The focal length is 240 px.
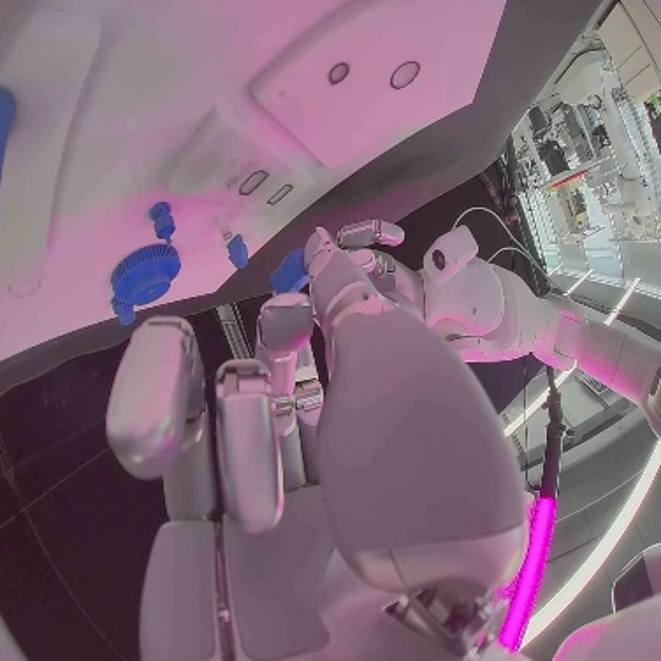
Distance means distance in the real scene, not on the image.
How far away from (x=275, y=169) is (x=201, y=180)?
56 mm

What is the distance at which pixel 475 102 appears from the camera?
0.599ft

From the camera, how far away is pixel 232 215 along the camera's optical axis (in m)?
0.19

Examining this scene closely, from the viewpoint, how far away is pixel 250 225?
23.1 centimetres

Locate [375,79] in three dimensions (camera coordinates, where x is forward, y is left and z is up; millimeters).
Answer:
(114, -25, 125)

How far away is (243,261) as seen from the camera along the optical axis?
0.24m

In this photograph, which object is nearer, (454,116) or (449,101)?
(449,101)

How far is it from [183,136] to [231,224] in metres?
0.11

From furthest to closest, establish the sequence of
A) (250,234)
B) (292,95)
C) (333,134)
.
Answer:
(250,234), (333,134), (292,95)

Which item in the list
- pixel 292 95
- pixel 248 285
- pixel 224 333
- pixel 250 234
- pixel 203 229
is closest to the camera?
pixel 292 95

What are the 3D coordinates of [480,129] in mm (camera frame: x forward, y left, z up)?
(250, -211, 236)

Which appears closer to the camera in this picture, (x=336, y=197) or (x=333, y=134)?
(x=333, y=134)

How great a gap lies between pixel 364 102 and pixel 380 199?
0.26m

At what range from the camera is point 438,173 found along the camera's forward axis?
0.37 metres

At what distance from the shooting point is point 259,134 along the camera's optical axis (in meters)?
0.12

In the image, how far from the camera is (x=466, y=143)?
0.933ft

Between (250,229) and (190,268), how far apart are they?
0.07 meters

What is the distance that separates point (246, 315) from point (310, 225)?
85.3 centimetres

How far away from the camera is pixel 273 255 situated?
1.182ft

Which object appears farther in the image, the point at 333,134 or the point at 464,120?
the point at 464,120

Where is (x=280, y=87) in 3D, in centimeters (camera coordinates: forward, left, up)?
(9.4, 2.7, 9.8)

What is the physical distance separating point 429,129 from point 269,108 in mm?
197

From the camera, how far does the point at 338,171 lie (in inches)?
8.75
